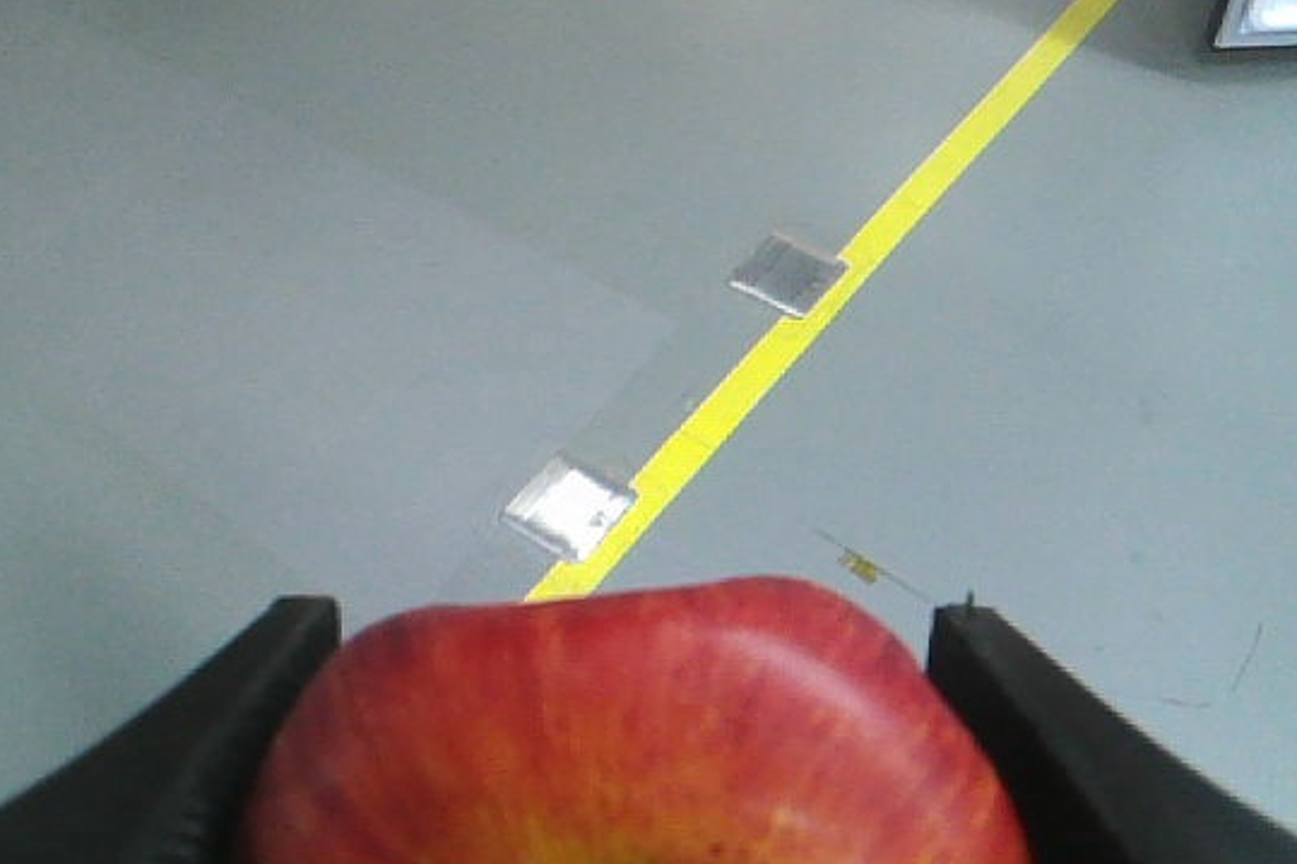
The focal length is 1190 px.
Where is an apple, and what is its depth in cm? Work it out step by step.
Pixel: (708, 795)
Edges: (256, 791), (1002, 791)
Apparent size = 1002 - 256 = 746 px
Physical size ≈ 6.0 cm
Depth = focal length · physical size / apparent size = 1190 · 6.0 / 746 = 9.6 cm
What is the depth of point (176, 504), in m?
1.412
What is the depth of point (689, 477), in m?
1.374
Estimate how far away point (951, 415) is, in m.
1.397
